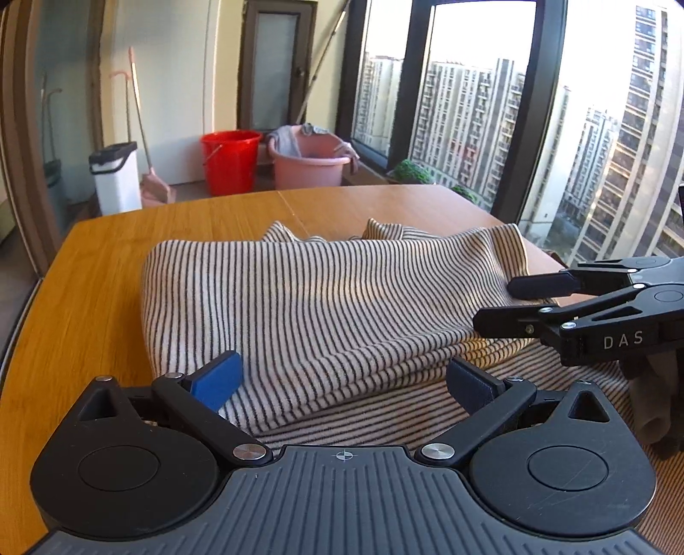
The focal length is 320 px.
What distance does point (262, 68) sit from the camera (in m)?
1.543

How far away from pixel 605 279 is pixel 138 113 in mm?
1771

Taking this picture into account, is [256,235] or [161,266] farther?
[256,235]

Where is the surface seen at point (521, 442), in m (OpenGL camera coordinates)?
(0.040, -0.036, -0.056)

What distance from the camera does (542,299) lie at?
216 millimetres

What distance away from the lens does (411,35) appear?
108.4 cm

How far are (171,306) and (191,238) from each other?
5.98 inches

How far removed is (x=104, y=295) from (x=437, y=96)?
1377mm

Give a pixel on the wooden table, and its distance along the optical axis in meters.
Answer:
(107, 265), 0.228 meters

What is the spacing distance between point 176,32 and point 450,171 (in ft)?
5.352

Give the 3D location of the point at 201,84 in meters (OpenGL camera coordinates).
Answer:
(-0.796, 1.122, -1.424)

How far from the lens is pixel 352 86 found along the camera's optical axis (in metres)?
1.723

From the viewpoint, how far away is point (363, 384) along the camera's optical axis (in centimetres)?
14.9

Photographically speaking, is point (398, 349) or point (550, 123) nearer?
point (398, 349)

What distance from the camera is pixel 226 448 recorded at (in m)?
0.061

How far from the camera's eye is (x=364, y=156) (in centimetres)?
170.2

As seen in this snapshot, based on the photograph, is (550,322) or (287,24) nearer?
(550,322)

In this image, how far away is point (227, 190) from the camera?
1594 mm
